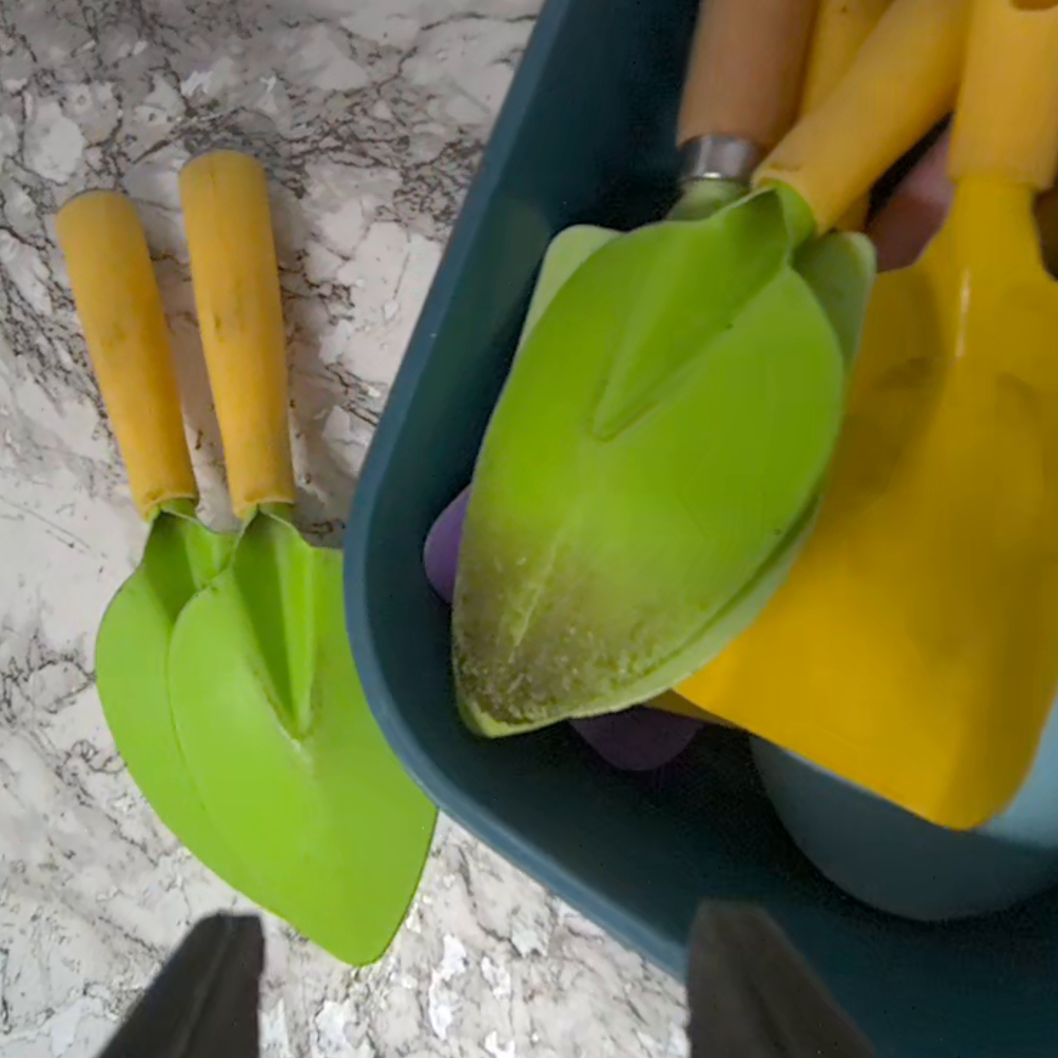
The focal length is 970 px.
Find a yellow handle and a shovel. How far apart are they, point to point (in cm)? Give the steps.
Yellow handle: at (221, 182), depth ≈ 27.4 cm
Shovel: at (325, 815), depth ≈ 24.3 cm
Gap in the image plane ≈ 15.9 cm
Depth gap = 27.4 - 24.3 = 3.1 cm
Straight-line distance = √(gap in the image plane² + depth gap²) = √(15.9² + 3.1²) = 16.2 cm
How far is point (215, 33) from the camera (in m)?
0.313
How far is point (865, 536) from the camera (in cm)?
16.7
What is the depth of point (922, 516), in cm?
16.3
